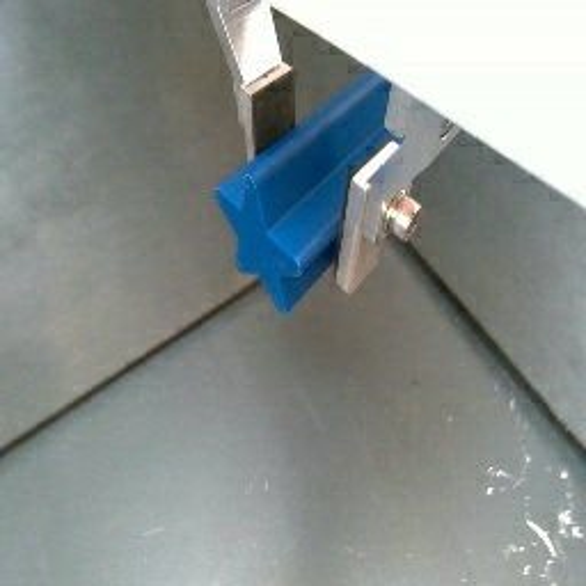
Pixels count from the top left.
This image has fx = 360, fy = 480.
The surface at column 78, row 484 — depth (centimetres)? 18.8 centimetres
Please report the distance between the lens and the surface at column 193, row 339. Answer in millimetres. 226 millimetres
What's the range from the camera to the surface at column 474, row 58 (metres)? 0.064 metres
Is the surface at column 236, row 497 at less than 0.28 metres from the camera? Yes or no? Yes
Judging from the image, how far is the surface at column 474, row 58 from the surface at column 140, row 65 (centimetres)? 18.6 centimetres
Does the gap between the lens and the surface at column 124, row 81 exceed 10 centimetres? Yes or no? Yes
